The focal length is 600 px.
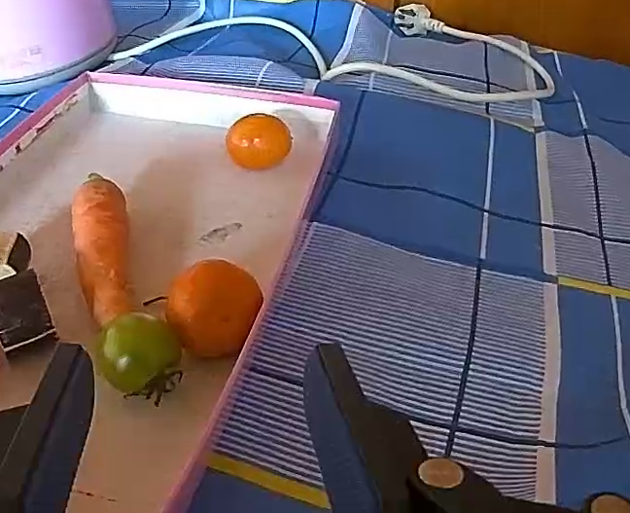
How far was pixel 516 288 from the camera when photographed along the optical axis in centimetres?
30.0

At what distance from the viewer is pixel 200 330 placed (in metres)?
0.231

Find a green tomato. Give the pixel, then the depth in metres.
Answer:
(136,351), 0.216 metres

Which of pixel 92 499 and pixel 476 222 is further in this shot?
pixel 476 222

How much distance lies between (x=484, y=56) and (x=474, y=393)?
326 mm

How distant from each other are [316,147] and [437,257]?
0.109m

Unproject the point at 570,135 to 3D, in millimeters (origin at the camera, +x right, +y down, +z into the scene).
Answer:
(191, -82, 406)

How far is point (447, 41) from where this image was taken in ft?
1.646

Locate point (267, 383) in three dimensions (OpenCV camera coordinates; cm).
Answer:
(-1.8, 5.2, 24.4)

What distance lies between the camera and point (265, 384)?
0.244 m

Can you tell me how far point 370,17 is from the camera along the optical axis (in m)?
0.520

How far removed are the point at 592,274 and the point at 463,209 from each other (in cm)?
8.6

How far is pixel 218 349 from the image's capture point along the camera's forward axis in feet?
0.774

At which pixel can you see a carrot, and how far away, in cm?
[103,247], 26.2 cm

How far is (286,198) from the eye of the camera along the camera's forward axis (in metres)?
0.335

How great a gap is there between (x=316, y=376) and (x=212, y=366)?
0.141 m

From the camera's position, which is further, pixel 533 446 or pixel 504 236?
pixel 504 236

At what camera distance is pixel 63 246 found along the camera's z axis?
11.55 inches

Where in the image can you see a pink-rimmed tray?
(288,239)
